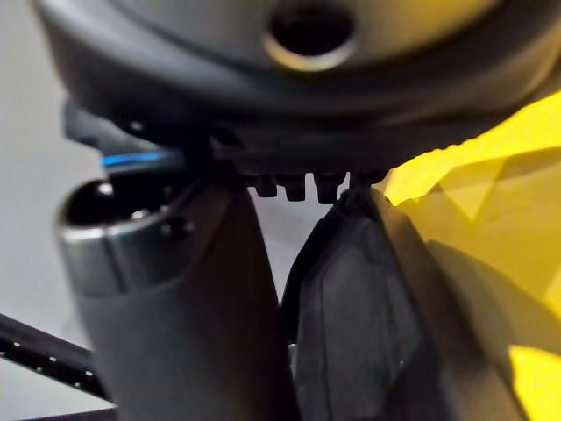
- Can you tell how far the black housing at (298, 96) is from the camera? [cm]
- approximately 5.7 centimetres
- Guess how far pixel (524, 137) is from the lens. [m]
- approximately 0.103 metres
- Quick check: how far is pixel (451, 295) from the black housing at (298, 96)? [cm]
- approximately 6.8 centimetres
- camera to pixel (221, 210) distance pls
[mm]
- approximately 63 millimetres
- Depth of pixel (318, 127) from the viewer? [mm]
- approximately 63 millimetres
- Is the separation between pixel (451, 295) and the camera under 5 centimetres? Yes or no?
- no
